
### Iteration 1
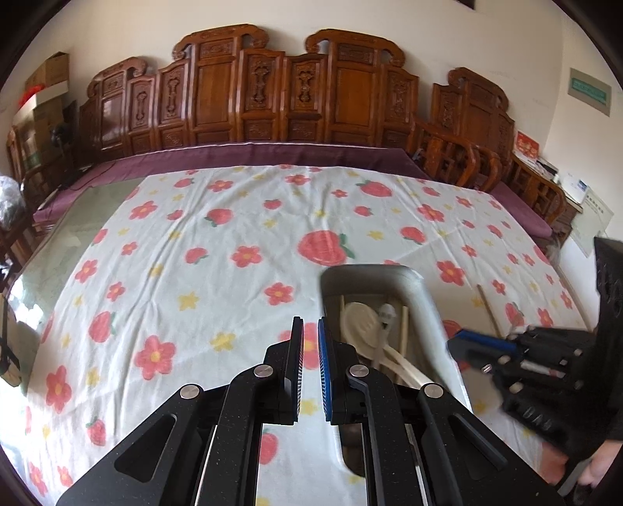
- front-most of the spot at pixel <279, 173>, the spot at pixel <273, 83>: spot at pixel <279, 173>

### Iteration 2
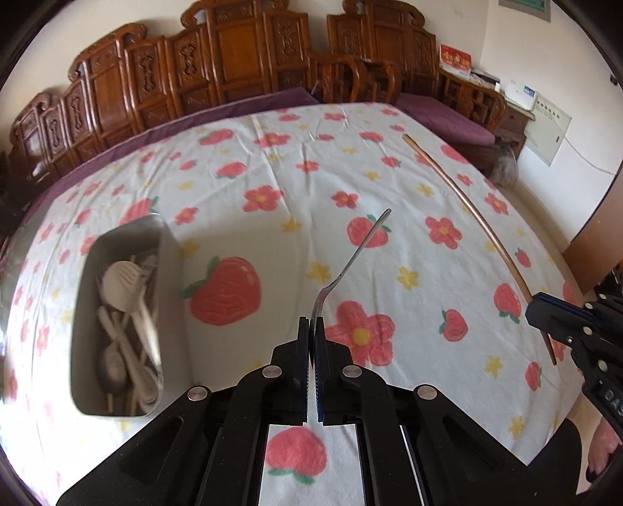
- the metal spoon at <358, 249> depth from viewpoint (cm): 26
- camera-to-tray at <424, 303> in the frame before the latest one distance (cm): 24
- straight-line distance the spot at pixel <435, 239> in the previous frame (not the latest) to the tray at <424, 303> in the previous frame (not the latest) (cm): 21
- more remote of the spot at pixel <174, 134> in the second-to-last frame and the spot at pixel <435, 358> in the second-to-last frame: spot at pixel <174, 134> in the second-to-last frame
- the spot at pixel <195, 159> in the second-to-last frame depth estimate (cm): 88
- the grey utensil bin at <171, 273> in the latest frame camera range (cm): 21
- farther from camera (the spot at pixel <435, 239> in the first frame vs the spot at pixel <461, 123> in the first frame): spot at pixel <461, 123> in the first frame
